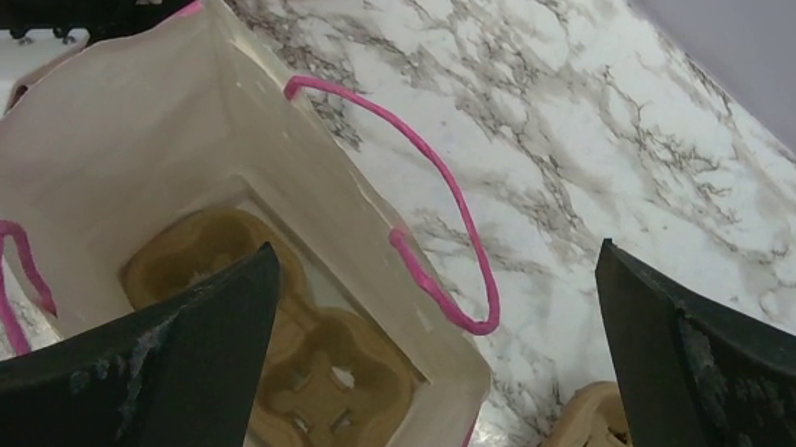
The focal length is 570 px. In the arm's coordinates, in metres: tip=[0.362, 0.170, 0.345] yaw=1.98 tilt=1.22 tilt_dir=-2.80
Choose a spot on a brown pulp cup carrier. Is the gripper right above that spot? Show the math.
Brown pulp cup carrier: pixel (335, 388)
Going straight down, the gripper lands at: (386, 347)
Error right in the picture ≈ -0.036 m
Error up in the picture ≈ -0.028 m
Picture right, in the arm's axes = (cos(yaw), sin(yaw)) = (cos(1.98), sin(1.98)) = (-0.398, 0.917)
Picture up, in the arm's axes = (-sin(yaw), cos(yaw)) = (-0.917, -0.398)
Move = error right × picture right + error up × picture up = -0.036 × (-0.398, 0.917) + (-0.028) × (-0.917, -0.398) = (0.040, -0.022) m
Goal = tip + move = (0.362, 0.170) + (0.040, -0.022) = (0.402, 0.148) m
Distance to move = √(0.040² + (-0.022)²) = 0.046 m
Lined up (within 0.02 m)? 0.046 ≥ 0.02, so no
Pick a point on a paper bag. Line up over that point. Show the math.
Paper bag: pixel (87, 188)
Going straight down, the gripper lands at: (386, 347)
Error right in the picture ≈ -0.155 m
Error up in the picture ≈ 0.064 m
Picture right, in the arm's axes = (cos(yaw), sin(yaw)) = (cos(1.98), sin(1.98)) = (-0.398, 0.917)
Picture up, in the arm's axes = (-sin(yaw), cos(yaw)) = (-0.917, -0.398)
Move = error right × picture right + error up × picture up = -0.155 × (-0.398, 0.917) + 0.064 × (-0.917, -0.398) = (0.003, -0.168) m
Goal = tip + move = (0.362, 0.170) + (0.003, -0.168) = (0.365, 0.002) m
Distance to move = √(0.003² + (-0.168)²) = 0.168 m
Lined up to begin with (within 0.02 m)? 0.168 ≥ 0.02, so no
